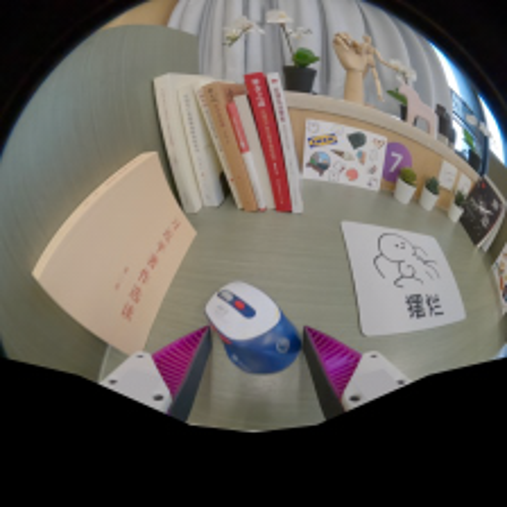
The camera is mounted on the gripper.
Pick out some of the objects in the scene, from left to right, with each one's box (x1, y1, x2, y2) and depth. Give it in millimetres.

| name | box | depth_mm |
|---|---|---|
| beige book | [32, 152, 195, 355] | 161 |
| white book | [154, 72, 201, 213] | 225 |
| white book | [177, 84, 224, 206] | 307 |
| brown book | [201, 81, 258, 210] | 205 |
| blue and white computer mouse | [206, 281, 301, 373] | 161 |
| white book | [233, 95, 276, 208] | 219 |
| red book | [244, 72, 292, 210] | 252 |
| white book | [267, 72, 303, 213] | 200 |
| sticker sheet | [303, 118, 387, 190] | 393 |
| sticker sheet | [342, 222, 466, 337] | 235 |
| purple round sticker | [383, 143, 412, 183] | 359 |
| small potted succulent | [394, 167, 416, 204] | 357 |

